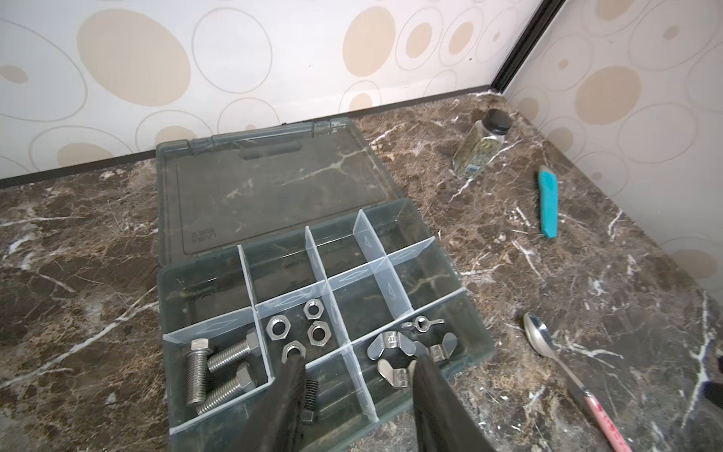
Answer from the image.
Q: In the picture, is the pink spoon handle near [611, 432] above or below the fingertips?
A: The pink spoon handle near [611, 432] appears below the fingertips in the picture.
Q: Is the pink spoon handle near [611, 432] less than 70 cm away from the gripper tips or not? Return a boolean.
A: True
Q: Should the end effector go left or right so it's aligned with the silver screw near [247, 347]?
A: It's left for the silver screw near [247, 347].
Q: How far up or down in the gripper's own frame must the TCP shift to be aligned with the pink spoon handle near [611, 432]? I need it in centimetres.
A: You'd move 23.4 cm down.
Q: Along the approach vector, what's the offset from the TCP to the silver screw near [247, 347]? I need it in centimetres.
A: About 11.2 cm along the axis.
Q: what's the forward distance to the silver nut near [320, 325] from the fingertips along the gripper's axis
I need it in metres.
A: Around 0.142 m forward.
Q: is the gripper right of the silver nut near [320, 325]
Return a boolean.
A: True
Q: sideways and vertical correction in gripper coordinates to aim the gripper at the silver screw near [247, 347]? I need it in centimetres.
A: You'd move 10.7 cm left and 12.4 cm down.
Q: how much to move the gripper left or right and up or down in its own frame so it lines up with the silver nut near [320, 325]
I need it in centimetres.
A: Go 4.0 cm left and 12.9 cm down.
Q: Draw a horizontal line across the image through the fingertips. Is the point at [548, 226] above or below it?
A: The point at [548, 226] appears above the fingertips in the image.
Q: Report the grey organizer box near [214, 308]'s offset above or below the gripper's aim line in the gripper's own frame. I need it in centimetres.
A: Go 11.4 cm down.
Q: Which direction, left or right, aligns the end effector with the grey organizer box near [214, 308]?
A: I'm going with left.
